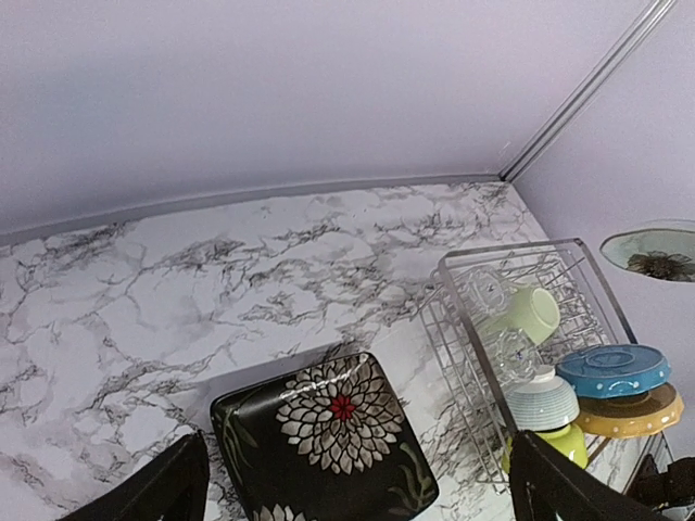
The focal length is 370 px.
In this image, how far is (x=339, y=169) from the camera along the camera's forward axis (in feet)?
1.85

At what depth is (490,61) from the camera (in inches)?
18.77

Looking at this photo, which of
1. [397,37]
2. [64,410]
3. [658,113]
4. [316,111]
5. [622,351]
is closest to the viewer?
[64,410]

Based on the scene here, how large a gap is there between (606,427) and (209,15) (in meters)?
0.65

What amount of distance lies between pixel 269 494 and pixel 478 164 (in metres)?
0.73

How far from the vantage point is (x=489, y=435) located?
1.415 ft

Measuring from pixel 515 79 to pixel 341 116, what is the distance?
1.092ft

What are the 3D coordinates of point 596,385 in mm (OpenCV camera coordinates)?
(316, 153, 390)

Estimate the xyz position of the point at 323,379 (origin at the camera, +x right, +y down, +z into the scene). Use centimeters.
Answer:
(-3.3, 11.7, 37.3)

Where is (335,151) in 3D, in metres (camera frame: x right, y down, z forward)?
(-0.028, -0.171, 0.520)

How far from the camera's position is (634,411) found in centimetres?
36.4

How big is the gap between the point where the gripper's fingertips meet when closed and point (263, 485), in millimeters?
264

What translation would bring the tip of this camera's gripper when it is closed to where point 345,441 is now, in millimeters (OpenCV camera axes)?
(-10, 126, 258)

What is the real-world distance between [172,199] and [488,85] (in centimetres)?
51.4

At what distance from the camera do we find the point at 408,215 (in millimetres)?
597

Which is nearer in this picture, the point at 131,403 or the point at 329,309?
the point at 131,403

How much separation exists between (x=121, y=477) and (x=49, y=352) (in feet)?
0.47

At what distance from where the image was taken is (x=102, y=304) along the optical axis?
1.075ft

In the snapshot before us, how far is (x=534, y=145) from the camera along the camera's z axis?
0.77 metres

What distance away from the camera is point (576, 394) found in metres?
0.41

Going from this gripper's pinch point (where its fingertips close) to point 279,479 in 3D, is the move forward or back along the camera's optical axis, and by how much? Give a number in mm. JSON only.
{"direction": "forward", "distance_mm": 211}

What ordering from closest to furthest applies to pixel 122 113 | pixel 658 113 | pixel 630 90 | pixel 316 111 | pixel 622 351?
pixel 122 113 < pixel 316 111 < pixel 622 351 < pixel 658 113 < pixel 630 90

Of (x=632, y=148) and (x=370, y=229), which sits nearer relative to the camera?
(x=370, y=229)

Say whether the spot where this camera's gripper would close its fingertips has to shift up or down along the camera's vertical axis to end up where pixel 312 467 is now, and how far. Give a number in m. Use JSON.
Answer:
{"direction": "down", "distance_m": 0.143}

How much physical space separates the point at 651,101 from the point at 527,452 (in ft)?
2.71

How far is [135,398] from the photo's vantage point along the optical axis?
0.975 feet

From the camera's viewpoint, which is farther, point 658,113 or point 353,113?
point 658,113
